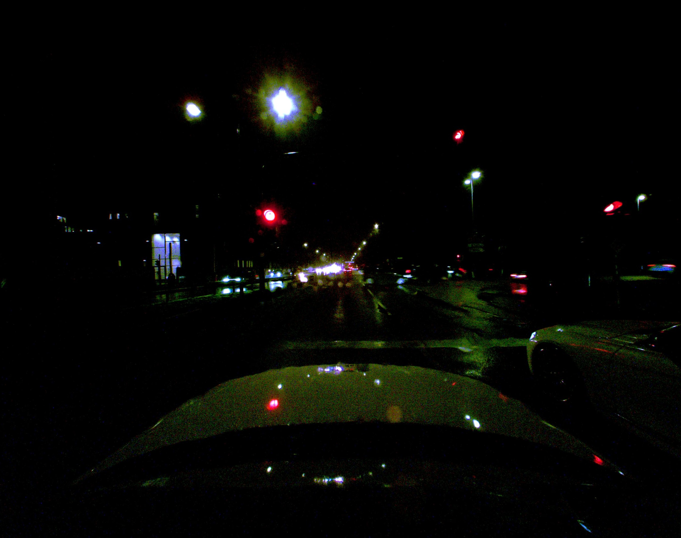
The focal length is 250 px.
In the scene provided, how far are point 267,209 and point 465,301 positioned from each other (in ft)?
29.1

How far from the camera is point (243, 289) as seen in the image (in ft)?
44.1

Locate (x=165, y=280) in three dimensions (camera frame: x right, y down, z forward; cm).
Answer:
(-1991, 147, 2827)

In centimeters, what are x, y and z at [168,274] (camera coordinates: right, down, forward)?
(-1965, 72, 2831)

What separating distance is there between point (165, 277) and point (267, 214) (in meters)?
26.3

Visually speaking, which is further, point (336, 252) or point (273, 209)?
point (336, 252)

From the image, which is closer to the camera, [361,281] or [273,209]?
[273,209]

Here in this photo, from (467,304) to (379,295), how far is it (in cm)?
498

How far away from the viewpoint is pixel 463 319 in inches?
287

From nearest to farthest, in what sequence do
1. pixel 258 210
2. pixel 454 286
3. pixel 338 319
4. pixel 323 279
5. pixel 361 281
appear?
pixel 338 319, pixel 258 210, pixel 454 286, pixel 361 281, pixel 323 279

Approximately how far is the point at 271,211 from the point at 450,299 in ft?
28.1

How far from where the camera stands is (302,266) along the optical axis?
3247 cm

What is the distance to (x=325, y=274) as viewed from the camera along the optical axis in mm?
42297

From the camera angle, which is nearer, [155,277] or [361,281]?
[361,281]

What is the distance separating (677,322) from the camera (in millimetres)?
1904

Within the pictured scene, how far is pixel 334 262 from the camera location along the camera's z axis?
42.4 metres

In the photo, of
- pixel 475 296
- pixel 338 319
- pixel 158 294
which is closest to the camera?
pixel 338 319

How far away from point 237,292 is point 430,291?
10.9 metres

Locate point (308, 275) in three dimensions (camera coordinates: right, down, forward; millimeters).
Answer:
(-2750, 594, 19002)

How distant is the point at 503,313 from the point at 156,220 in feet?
169

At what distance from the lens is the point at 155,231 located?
42.7 meters

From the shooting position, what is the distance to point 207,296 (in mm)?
12588

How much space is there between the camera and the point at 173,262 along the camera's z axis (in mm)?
28648
